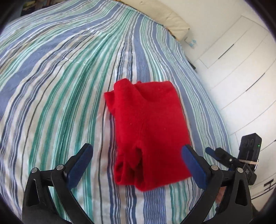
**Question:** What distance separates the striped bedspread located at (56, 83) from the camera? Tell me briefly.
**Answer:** 0.150 metres, roughly.

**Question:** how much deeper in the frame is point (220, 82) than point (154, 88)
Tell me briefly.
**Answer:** Depth difference is 0.933 metres.

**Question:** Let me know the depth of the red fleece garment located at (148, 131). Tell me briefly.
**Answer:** The camera is 0.169 metres from the red fleece garment located at (148, 131).

